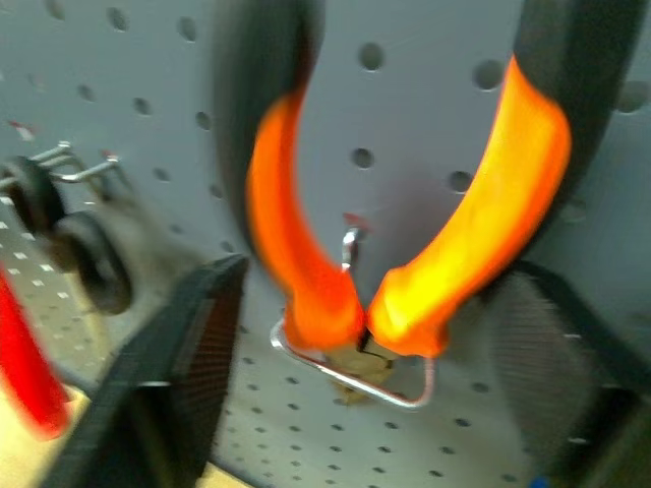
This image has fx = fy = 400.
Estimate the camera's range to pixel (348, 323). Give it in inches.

It's roughly 3.8 inches from the lens.

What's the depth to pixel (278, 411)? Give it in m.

About 0.226 meters.

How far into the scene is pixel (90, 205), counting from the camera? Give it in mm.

It's roughly 179 millimeters from the lens.

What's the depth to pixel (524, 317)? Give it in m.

Roughly 0.075 meters.

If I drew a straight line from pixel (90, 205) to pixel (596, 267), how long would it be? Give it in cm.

I'd say 19.3 centimeters.

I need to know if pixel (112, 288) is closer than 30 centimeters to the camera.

Yes.

